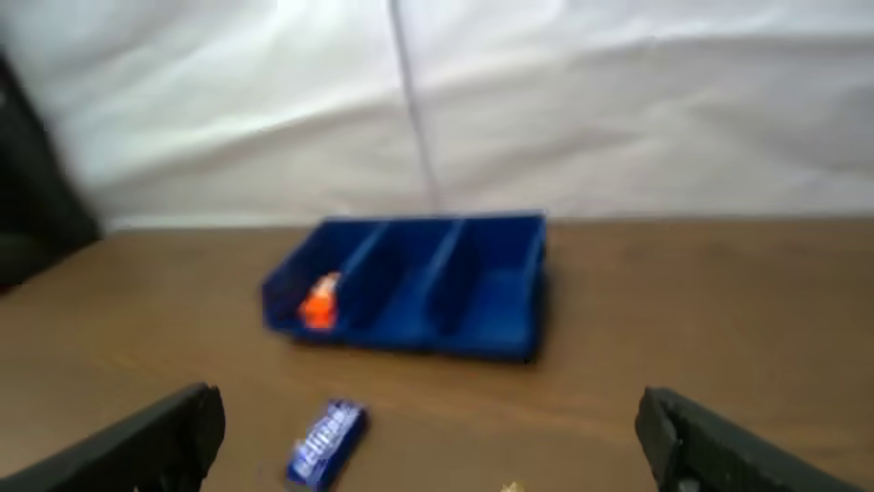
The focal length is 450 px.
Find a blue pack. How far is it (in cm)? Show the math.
Location: (320, 455)
Edge pixels: (309, 433), (348, 457)
Size in pixels = √((348 − 309)² + (457 − 433)²) = 46 px
Real size ≈ 3.7 cm
Depth = focal length × real size / size in pixels = 450 × 3.7 / 46 = 36.2 cm
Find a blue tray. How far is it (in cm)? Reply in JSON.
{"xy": [439, 284], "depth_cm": 43.7}
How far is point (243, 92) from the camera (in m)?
0.678
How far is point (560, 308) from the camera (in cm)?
47.4
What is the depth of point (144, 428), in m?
0.071
